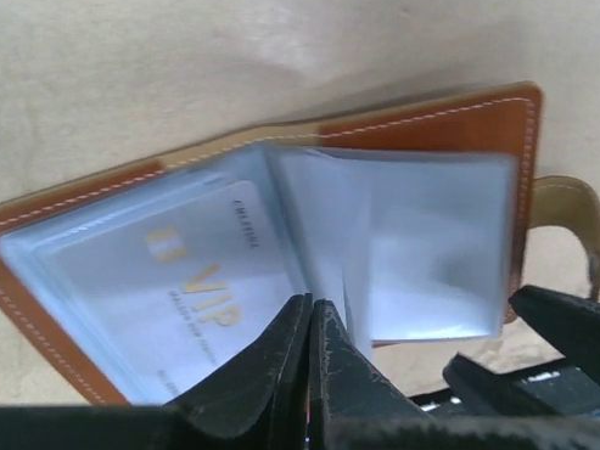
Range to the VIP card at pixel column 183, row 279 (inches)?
6.1

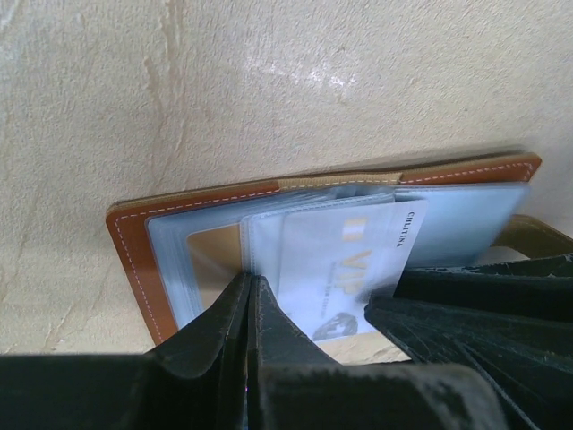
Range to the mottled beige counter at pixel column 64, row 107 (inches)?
3.8

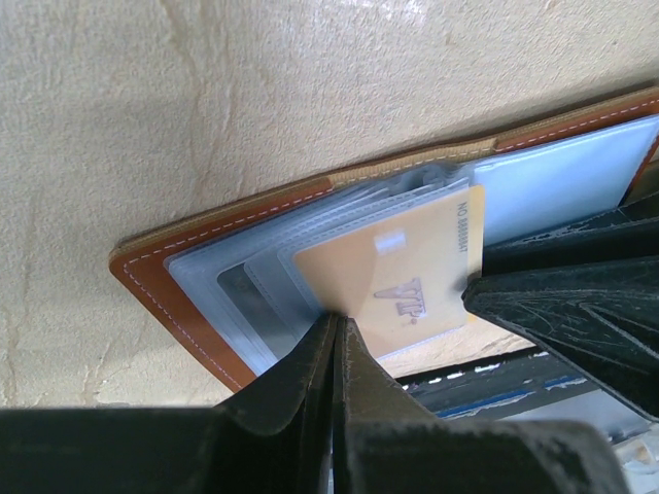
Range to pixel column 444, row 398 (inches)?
11.0

